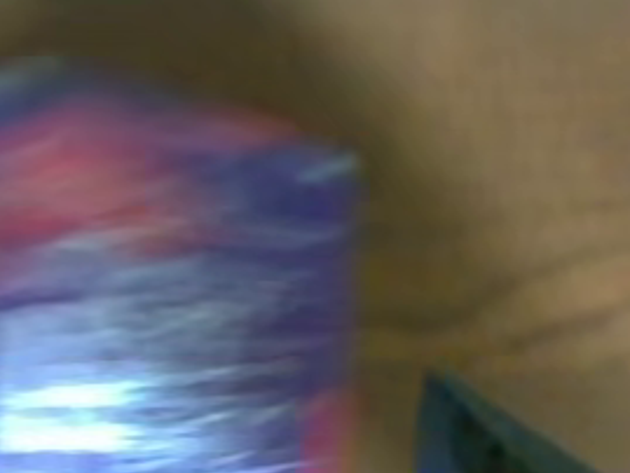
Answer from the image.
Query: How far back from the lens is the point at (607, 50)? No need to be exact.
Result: 15 inches
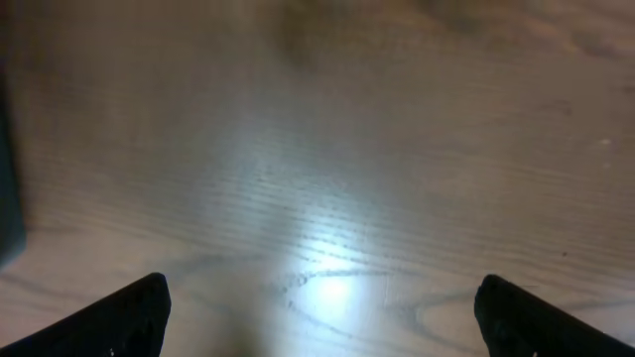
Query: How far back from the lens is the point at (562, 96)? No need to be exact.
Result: 8 inches
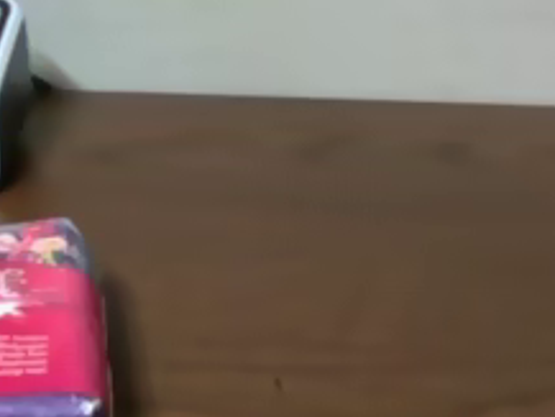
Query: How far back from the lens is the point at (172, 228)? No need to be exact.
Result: 18 inches
